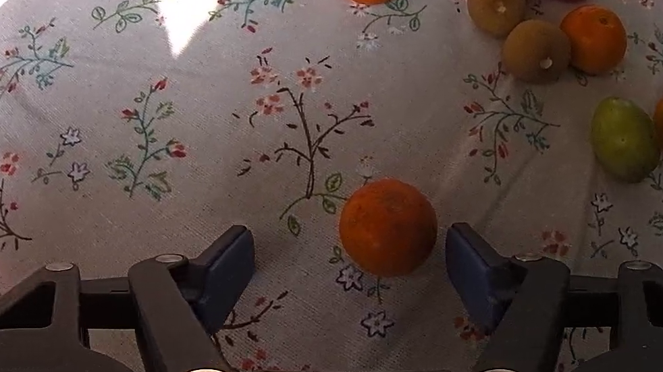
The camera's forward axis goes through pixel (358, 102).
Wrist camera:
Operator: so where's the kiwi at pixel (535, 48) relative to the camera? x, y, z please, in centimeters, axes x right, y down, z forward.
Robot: (7.4, -2.7, 19.6)
